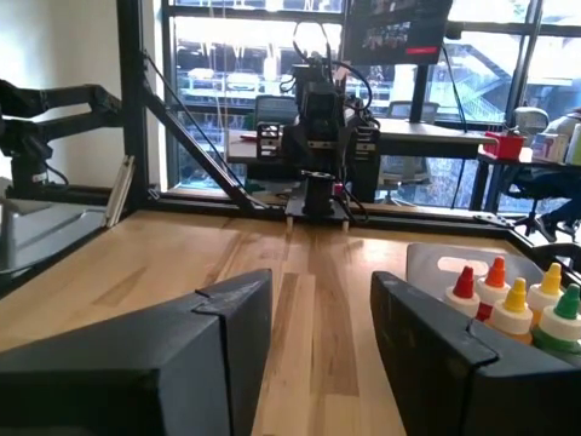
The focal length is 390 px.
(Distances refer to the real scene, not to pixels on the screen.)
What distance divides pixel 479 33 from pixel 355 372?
347.9 centimetres

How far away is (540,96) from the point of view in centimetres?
319.2

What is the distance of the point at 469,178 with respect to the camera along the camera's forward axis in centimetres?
278.2

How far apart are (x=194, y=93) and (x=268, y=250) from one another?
3.16 metres

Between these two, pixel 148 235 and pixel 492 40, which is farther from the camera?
pixel 492 40

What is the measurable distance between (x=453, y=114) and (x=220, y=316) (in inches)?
138.76

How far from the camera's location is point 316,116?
585 mm

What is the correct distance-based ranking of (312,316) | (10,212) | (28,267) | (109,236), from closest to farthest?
(312,316) → (28,267) → (109,236) → (10,212)

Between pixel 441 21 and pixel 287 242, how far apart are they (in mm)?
795

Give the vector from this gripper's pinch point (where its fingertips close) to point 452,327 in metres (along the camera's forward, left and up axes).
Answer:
(-0.038, -0.019, -0.001)

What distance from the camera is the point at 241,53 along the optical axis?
10.862 ft

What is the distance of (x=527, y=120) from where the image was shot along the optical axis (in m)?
2.75

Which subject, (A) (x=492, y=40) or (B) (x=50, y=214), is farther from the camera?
(A) (x=492, y=40)

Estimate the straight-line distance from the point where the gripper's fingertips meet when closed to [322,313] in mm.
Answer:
367

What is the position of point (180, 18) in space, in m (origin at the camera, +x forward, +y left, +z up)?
(3.278, 0.923, 1.675)

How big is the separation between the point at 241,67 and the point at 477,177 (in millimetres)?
2085

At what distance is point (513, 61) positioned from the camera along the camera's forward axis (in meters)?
3.13

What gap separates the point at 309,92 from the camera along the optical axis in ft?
1.88

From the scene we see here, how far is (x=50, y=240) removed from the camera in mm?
607

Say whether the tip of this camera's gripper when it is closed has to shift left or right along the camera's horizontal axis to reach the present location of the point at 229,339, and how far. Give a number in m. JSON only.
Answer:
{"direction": "left", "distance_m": 0.021}

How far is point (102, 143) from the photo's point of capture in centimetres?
291.2

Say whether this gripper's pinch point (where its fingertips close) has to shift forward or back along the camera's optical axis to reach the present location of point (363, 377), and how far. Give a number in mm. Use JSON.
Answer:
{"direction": "forward", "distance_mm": 252}

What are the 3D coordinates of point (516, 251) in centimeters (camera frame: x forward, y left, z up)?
(69.2, -40.0, -5.9)

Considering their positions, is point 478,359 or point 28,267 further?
point 28,267

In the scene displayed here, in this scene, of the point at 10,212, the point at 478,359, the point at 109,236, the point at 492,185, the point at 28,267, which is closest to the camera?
the point at 478,359

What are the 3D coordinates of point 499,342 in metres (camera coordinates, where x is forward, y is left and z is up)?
(0.066, -0.035, -0.021)

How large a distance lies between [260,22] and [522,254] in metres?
3.12
